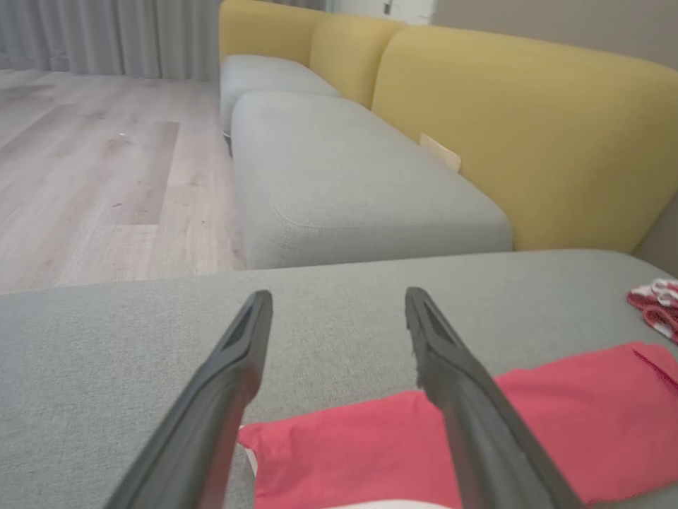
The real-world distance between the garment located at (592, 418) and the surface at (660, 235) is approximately 77 cm.
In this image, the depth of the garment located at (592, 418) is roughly 28 cm.
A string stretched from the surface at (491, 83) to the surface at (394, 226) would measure 54 cm.
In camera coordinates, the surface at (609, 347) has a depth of 38 cm.
